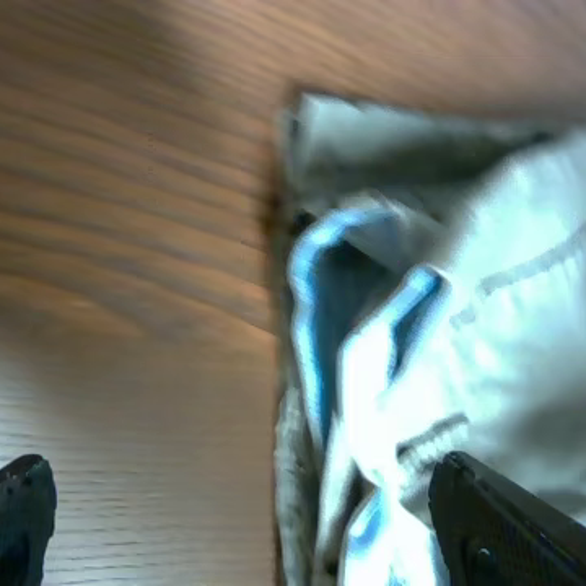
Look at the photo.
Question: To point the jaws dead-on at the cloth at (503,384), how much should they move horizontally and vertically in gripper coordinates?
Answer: 0.122 meters right / 0.076 meters down

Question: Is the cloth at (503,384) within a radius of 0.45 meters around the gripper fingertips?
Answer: yep

